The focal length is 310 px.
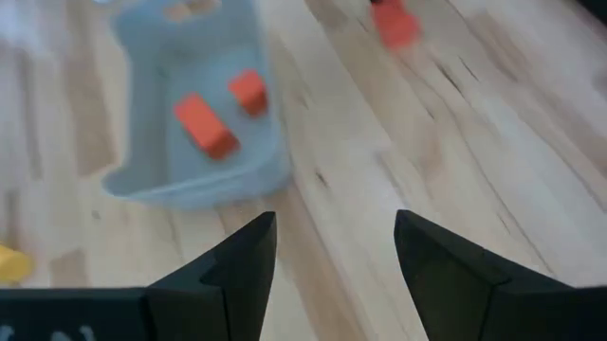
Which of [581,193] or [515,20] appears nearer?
[581,193]

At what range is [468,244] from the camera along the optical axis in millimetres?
76

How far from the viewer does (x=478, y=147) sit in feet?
0.875

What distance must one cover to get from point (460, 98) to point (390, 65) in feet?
0.244

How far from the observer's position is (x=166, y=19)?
29.8 cm

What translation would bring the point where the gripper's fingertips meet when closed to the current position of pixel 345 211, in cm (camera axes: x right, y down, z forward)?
(2.3, 1.6, 15.9)

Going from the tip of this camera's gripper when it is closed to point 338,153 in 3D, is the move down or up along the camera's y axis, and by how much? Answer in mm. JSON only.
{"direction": "up", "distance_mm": 35}

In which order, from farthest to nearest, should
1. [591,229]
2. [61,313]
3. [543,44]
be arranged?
[543,44] → [591,229] → [61,313]

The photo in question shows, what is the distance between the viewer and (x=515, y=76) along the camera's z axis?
28.2 cm

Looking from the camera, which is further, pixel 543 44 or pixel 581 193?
pixel 543 44

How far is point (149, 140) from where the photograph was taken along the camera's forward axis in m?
0.287

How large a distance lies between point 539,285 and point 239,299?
60mm

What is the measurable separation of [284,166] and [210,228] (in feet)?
0.311

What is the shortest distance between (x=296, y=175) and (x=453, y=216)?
13.9 centimetres

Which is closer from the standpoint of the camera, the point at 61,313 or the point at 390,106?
the point at 61,313

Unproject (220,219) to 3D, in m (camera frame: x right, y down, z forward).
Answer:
(-0.081, 0.044, 0.285)

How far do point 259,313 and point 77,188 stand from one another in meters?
0.332

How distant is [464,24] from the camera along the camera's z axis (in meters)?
0.309

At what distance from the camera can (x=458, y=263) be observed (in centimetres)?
6.8

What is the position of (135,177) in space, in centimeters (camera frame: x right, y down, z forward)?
(-14.5, 0.5, 25.6)

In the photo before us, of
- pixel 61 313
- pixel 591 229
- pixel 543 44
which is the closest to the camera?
pixel 61 313

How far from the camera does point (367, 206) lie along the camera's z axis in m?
0.267

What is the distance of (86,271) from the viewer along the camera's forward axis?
291mm

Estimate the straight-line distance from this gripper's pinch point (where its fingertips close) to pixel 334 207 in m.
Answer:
0.163

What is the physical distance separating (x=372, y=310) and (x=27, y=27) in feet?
1.855

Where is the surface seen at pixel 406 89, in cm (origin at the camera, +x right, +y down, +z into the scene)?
(9.5, -8.0, 29.6)

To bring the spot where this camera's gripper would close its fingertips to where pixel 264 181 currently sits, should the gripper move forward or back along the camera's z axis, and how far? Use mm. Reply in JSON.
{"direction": "forward", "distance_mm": 144}
